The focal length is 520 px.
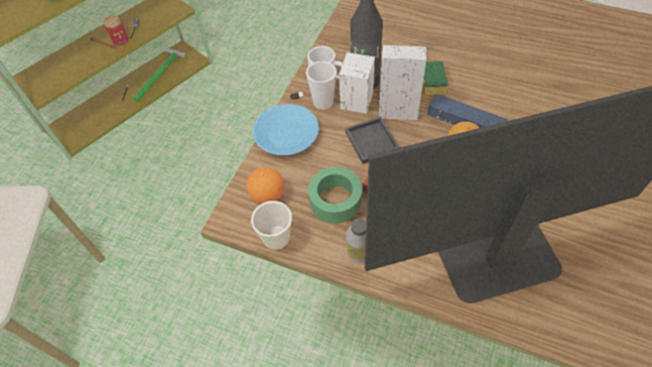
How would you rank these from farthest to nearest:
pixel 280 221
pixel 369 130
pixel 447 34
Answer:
pixel 447 34 > pixel 369 130 > pixel 280 221

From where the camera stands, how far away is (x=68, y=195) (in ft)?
6.970

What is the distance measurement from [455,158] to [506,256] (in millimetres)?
378

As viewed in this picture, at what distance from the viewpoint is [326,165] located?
3.938ft

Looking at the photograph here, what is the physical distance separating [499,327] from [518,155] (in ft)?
1.257

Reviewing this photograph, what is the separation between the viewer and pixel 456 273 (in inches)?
40.55

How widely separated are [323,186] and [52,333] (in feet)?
4.084

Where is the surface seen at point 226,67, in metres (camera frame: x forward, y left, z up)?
(2.495, 0.474, 0.552)

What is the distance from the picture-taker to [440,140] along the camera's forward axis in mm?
675

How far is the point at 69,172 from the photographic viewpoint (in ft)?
7.187

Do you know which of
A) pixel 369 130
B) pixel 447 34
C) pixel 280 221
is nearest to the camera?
pixel 280 221

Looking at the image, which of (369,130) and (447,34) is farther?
(447,34)

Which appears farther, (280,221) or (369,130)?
(369,130)

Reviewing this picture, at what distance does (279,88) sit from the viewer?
7.890 feet

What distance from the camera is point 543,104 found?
1.273m

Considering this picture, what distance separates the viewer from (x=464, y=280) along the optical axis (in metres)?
1.021

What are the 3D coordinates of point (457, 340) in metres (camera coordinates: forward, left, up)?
(1.737, -0.436, -0.518)

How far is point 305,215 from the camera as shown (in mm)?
1129

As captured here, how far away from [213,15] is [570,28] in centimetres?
186.0

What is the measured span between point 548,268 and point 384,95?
19.99 inches

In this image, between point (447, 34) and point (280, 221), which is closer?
point (280, 221)

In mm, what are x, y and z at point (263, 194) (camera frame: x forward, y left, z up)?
(1097, 130, -24)

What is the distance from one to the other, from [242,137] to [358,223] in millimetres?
1365
